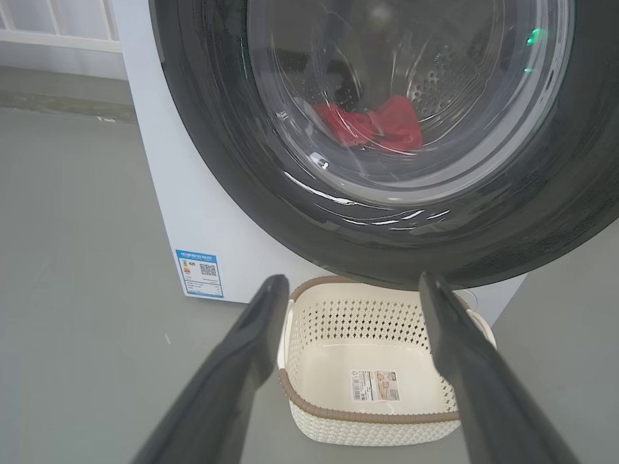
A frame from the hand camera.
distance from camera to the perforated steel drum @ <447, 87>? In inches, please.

16.8 in

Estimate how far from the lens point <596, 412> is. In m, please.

0.497 m

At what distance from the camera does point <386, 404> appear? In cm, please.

50.9 cm

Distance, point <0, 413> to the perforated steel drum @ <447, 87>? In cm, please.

77.7 cm

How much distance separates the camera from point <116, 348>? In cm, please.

58.6 cm

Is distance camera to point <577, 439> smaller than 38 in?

yes

